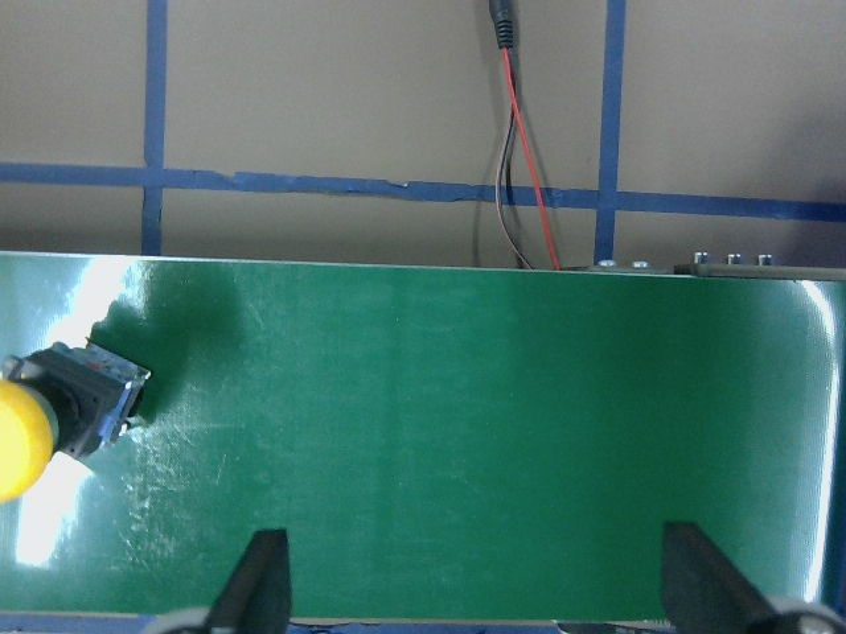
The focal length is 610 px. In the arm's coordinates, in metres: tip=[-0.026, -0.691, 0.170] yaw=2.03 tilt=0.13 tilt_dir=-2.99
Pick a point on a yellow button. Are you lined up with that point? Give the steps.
Yellow button: pixel (24, 423)
Spot straight below the gripper: (446, 457)
Error right in the image ~ -0.138 m
Error up in the image ~ 0.028 m
Image right, in the arm's axes = (cos(yaw), sin(yaw)) = (cos(2.03), sin(2.03)) = (-0.443, 0.896)
Image up, in the arm's axes = (-sin(yaw), cos(yaw)) = (-0.896, -0.443)
Move = error right * image right + error up * image up = -0.138 * (-0.443, 0.896) + 0.028 * (-0.896, -0.443) = (0.036, -0.136) m
Goal = tip + move = (-0.026, -0.691) + (0.036, -0.136) = (0.010, -0.827) m
Distance to move = sqrt(0.036**2 + (-0.136)**2) = 0.141 m
Lined up (within 0.02 m)? 0.141 >= 0.02, so no
